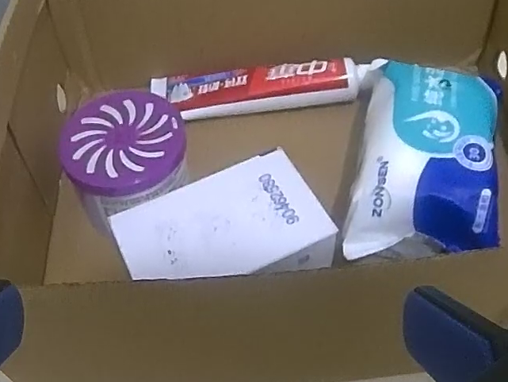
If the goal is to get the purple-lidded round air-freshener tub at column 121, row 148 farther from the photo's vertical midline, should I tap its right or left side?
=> right
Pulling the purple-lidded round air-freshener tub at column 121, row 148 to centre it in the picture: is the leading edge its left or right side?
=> right
